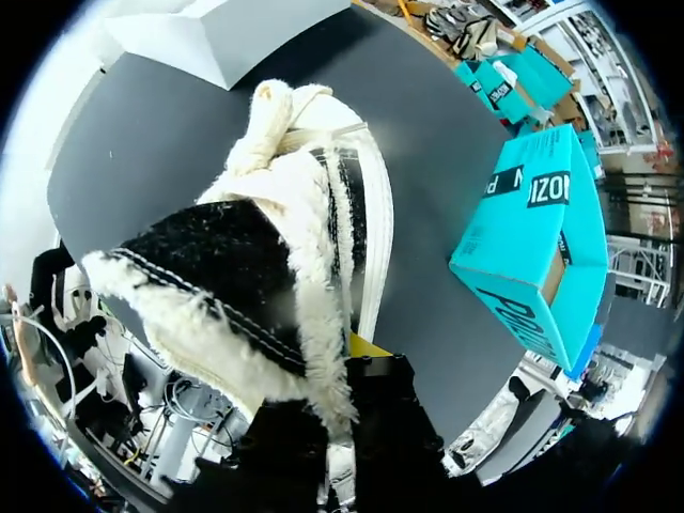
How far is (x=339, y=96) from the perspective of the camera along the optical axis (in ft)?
0.80

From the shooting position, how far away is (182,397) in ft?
2.21

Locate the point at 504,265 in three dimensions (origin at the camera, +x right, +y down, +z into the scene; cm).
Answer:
(17.6, 1.2, 19.9)

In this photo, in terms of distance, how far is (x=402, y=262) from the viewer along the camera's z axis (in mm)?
284

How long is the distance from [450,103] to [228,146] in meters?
0.34

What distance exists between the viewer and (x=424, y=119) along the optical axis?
0.27 meters

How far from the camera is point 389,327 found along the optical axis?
291mm

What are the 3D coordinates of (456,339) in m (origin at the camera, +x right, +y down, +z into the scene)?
(0.189, 0.141, 0.322)

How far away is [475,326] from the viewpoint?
0.33 m

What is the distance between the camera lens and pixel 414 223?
0.28 meters

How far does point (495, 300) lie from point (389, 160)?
247mm

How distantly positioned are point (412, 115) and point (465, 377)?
46.4 centimetres

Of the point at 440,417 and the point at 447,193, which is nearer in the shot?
the point at 447,193

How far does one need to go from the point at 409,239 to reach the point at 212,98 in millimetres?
330

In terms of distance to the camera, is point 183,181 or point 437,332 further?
point 437,332

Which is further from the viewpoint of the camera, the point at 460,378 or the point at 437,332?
the point at 460,378

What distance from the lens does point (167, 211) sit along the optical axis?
0.708 ft
